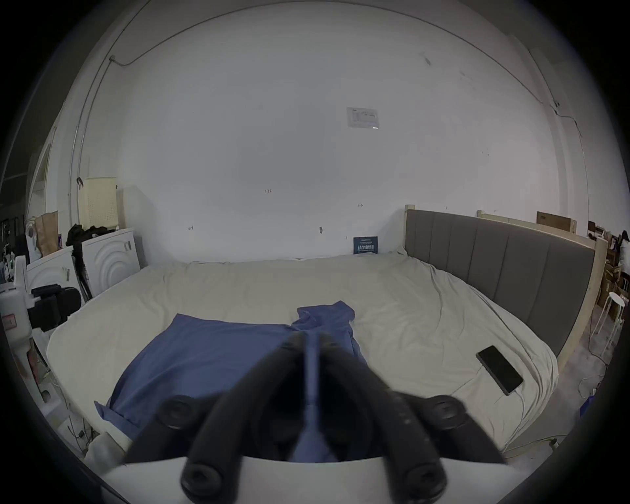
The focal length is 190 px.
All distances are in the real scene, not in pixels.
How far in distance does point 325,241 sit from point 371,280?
1.752ft

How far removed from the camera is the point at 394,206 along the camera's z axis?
3.984 ft

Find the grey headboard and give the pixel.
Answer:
(494,251)

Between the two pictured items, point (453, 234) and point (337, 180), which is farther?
point (337, 180)

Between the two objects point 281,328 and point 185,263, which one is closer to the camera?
point 281,328

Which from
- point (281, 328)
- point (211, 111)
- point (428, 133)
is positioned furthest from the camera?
point (428, 133)

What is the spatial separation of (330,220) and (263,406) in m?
1.22

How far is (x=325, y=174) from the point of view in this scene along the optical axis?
115.2cm

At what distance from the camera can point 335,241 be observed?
1.26 meters

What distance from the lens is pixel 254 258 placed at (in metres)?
1.27

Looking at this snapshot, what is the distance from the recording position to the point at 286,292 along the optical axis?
0.74 meters

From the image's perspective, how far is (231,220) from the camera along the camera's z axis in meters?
1.20

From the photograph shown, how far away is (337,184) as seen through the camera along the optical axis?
1.17 meters

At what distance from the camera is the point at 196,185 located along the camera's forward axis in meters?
1.12

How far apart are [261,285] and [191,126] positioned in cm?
131.9

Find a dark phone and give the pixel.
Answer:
(500, 369)

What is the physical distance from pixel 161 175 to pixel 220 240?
2.604ft

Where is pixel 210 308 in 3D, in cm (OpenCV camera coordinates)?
(-39.1, 20.9, 60.9)

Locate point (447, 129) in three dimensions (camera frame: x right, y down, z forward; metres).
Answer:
(1.090, -1.015, 1.048)
